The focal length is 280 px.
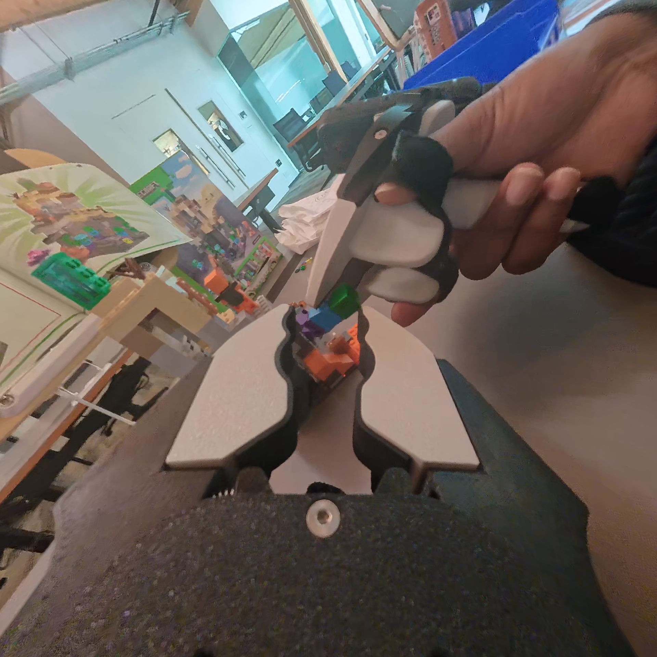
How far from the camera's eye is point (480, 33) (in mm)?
480

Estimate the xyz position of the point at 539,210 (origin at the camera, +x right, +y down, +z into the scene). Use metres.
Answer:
(0.099, -0.055, 0.130)

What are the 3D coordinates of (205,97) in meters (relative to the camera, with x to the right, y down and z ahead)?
(-2.077, -3.897, 4.654)

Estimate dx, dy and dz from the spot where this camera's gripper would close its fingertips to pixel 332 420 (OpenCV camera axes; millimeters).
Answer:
(5, 87, 90)

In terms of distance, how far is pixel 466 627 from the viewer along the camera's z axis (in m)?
0.04

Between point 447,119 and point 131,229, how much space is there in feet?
1.23

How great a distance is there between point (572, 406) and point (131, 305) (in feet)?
0.83

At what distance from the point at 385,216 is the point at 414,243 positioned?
0.02 m

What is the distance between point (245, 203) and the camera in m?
1.92

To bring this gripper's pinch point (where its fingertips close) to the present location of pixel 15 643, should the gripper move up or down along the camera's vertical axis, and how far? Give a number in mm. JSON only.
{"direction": "down", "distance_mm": 53}

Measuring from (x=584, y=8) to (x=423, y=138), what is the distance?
2.454 feet

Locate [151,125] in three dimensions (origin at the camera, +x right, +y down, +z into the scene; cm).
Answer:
(-264.4, -304.3, 412.3)

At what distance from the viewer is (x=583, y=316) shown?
16.7 centimetres

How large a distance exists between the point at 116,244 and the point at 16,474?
4.755 feet

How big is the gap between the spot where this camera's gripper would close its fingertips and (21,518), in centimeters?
422.4

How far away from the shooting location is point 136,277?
16.9 cm

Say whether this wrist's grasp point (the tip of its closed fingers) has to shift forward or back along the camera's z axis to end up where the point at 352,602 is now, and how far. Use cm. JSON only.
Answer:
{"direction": "back", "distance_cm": 10.4}

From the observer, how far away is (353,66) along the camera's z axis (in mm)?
4581

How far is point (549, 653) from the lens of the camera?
0.120 feet

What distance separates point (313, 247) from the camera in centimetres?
54.4

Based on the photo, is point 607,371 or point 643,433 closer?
point 643,433

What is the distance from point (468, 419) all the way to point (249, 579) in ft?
0.20

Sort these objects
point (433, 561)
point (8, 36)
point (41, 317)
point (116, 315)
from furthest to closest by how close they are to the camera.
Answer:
1. point (8, 36)
2. point (41, 317)
3. point (116, 315)
4. point (433, 561)

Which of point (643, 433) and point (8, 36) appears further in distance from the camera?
point (8, 36)

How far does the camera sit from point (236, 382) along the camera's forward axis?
0.269 feet

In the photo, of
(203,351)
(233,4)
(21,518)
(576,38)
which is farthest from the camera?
(233,4)

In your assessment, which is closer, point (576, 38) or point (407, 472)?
point (407, 472)
